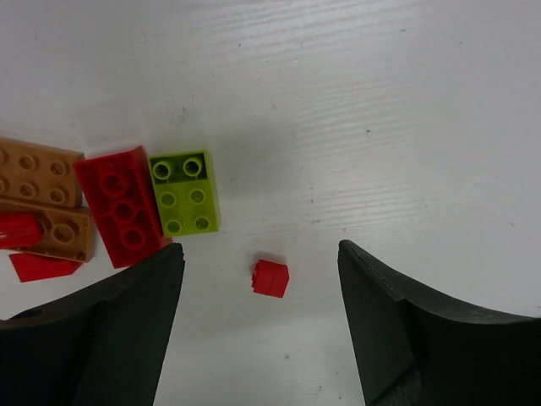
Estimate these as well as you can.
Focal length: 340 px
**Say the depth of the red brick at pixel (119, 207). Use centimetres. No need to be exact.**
about 18 centimetres

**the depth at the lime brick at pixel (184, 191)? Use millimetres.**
about 181 millimetres

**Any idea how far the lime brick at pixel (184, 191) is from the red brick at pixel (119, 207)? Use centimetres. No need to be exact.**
about 4 centimetres

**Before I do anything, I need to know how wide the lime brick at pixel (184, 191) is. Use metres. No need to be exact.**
about 0.03 metres

